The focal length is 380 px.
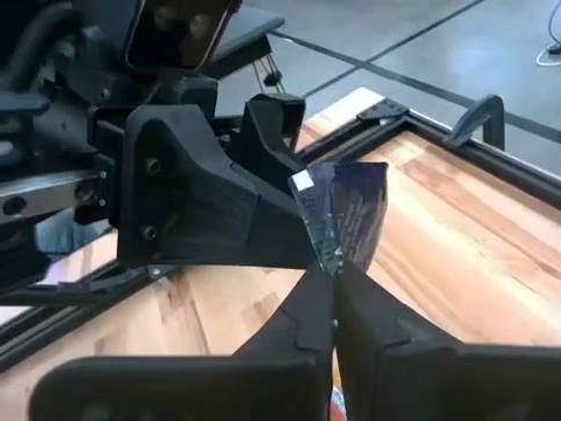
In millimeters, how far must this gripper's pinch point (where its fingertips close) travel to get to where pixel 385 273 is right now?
311

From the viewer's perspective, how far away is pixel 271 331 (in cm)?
6.4

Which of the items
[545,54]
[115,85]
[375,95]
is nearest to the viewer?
[115,85]

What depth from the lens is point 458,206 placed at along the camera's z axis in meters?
0.427

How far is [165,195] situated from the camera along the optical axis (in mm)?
134

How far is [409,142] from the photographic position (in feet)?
1.789

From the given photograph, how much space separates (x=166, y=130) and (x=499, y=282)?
1.120ft

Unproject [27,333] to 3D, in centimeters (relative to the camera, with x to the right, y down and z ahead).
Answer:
(-34.6, 16.9, 52.4)

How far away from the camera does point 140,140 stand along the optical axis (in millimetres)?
119

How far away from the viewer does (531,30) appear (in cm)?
228.8

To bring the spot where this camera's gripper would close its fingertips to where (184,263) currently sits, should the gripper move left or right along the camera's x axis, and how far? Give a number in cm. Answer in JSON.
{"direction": "left", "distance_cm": 5.0}

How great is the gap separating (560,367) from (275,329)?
42 millimetres

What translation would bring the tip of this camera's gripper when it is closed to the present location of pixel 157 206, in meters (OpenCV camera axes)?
(-0.057, -0.021, 0.025)

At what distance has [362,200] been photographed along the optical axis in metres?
0.117

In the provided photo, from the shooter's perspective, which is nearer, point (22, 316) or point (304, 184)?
point (304, 184)

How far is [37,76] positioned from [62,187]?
0.069m

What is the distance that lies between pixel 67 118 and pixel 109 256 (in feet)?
1.614

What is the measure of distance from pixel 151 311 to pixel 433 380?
1.613 ft

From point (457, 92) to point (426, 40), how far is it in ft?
2.739

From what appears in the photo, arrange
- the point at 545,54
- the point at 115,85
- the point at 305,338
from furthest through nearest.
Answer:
1. the point at 545,54
2. the point at 115,85
3. the point at 305,338

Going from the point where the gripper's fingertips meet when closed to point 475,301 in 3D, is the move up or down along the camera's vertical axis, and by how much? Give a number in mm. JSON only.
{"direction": "down", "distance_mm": 65}

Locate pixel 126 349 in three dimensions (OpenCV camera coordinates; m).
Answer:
(-0.184, 0.166, 0.457)

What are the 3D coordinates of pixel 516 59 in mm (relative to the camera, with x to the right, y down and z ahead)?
(1369, -880, 2137)

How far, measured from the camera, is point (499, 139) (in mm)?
507

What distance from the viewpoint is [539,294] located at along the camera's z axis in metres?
0.324

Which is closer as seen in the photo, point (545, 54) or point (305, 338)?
point (305, 338)

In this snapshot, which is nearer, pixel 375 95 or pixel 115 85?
pixel 115 85
